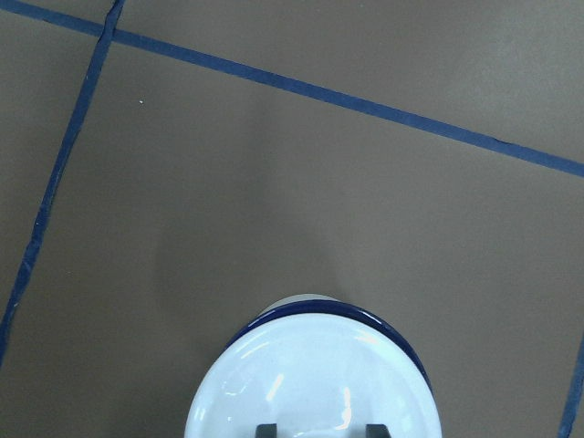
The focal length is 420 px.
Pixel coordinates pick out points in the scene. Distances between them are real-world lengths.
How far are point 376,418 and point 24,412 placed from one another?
0.872 ft

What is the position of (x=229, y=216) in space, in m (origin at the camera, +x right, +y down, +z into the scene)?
(-0.045, -0.003, 0.308)

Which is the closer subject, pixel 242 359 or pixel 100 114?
pixel 242 359

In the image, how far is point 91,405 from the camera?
11.79 inches

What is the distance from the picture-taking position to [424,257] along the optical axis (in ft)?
1.002

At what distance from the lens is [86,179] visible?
0.310m

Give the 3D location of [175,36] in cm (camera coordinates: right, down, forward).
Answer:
(-8.7, -13.7, 31.6)

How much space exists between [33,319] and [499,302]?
0.335 meters

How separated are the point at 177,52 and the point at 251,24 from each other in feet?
0.193

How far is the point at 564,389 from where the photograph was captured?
0.983ft

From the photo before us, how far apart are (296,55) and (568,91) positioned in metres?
0.203

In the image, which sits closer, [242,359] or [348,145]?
[242,359]

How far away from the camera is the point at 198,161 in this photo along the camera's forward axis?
310 millimetres

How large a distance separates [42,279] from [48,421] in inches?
3.94

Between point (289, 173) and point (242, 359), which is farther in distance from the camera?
point (289, 173)

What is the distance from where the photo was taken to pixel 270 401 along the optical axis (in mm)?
172

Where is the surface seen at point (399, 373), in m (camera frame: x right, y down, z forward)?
(0.043, 0.062, 0.172)

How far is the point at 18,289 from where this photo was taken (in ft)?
0.998

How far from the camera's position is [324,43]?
1.032 ft

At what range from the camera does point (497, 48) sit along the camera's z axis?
314 mm

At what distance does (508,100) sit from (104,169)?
0.989 feet
